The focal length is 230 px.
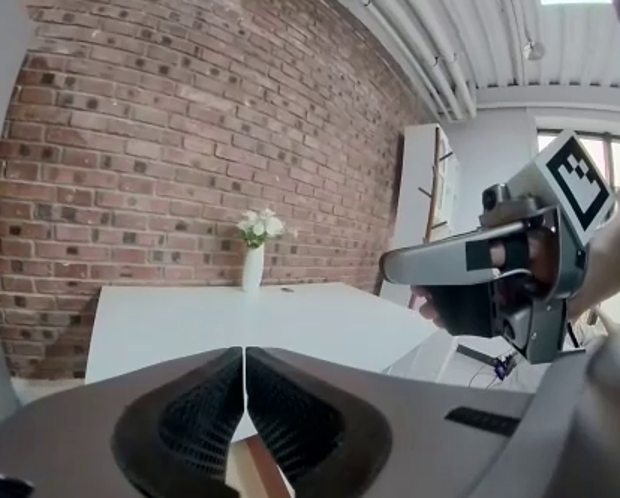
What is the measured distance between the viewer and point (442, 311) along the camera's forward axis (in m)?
0.190

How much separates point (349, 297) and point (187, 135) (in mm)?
990

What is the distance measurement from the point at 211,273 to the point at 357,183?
3.354 ft

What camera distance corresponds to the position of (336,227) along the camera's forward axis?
1.319 m

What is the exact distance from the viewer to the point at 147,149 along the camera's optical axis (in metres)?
0.548

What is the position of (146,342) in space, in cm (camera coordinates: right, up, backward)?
(-33.0, -20.7, -37.3)

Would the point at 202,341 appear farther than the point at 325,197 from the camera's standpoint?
No

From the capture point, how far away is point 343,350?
598 mm

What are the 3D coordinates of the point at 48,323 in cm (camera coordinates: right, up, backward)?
(-80.0, -26.3, -39.5)

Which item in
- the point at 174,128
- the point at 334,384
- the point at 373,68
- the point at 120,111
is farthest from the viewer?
the point at 373,68

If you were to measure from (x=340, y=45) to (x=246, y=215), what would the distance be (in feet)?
4.071

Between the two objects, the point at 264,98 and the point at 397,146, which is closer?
the point at 264,98

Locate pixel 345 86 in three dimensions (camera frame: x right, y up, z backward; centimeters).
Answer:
(25.4, 94.2, -118.6)

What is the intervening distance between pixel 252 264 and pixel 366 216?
37.79 inches

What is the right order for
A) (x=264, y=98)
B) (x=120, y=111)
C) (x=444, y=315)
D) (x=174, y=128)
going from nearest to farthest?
(x=444, y=315) → (x=120, y=111) → (x=174, y=128) → (x=264, y=98)

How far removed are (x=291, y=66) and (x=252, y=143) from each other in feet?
1.525

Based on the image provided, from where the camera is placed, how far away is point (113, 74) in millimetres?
404

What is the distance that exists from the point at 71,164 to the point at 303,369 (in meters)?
0.785

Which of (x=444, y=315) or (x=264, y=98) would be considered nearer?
(x=444, y=315)

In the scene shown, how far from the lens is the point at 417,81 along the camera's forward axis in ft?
6.333

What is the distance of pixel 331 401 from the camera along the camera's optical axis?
68mm

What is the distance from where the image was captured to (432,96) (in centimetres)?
213.0

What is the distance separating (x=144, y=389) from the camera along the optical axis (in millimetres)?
55
